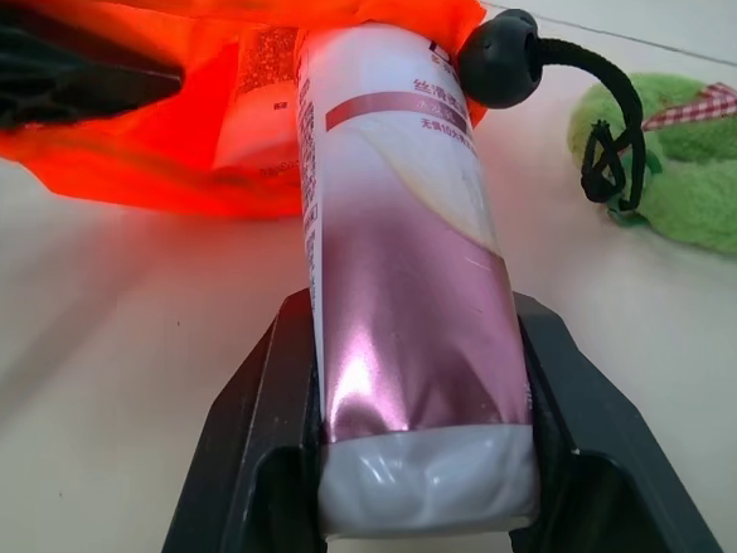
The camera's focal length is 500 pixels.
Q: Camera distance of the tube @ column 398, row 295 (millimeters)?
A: About 64 mm
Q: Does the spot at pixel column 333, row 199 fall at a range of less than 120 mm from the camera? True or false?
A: True
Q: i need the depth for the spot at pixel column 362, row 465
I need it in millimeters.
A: About 58 mm
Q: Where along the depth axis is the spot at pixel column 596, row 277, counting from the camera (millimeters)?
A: About 134 mm
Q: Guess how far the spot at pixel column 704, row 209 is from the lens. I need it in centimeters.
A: About 13.3 cm
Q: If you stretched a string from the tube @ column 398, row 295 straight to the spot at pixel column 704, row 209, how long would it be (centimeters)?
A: About 11.1 cm
